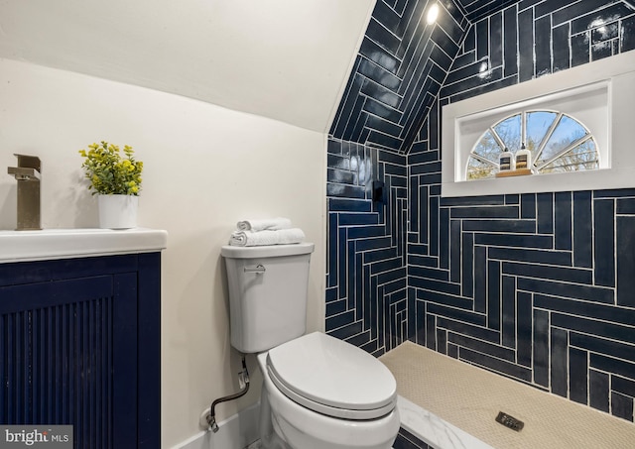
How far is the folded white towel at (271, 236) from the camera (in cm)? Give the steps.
Edges: (229, 240), (304, 235)
Physical span ≈ 34.4 cm
Span in pixels = √((304 - 229)² + (240 - 235)²) = 75 px
Focal length ≈ 270 px
Distance = focal length × physical span / span in pixels = 270 × 34.4 / 75 = 123.8 cm
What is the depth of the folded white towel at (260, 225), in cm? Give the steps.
Edges: (236, 226), (291, 222)
Physical span ≈ 26.0 cm
Span in pixels = √((291 - 236)² + (226 - 222)²) = 55 px
Distance = focal length × physical span / span in pixels = 270 × 26.0 / 55 = 127.6 cm
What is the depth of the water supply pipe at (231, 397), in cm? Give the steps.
Edges: (247, 368), (208, 430)
Physical span ≈ 32.4 cm
Span in pixels = √((247 - 208)² + (430 - 368)²) = 73 px
Distance = focal length × physical span / span in pixels = 270 × 32.4 / 73 = 119.8 cm
